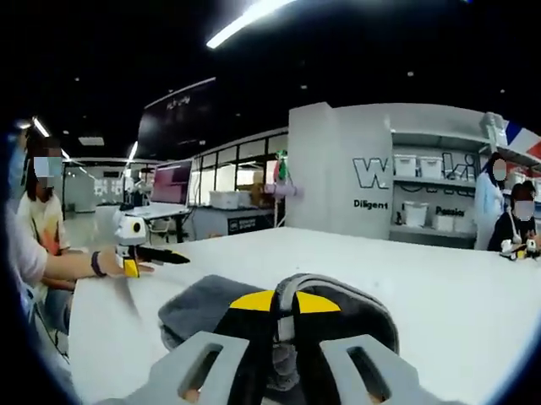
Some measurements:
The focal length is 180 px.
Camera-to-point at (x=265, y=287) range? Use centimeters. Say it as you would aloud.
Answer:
thirty-eight centimetres
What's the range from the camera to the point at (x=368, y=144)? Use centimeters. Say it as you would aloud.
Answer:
two hundred thirty-eight centimetres
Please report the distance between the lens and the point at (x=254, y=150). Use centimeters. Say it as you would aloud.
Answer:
four hundred thirty-eight centimetres
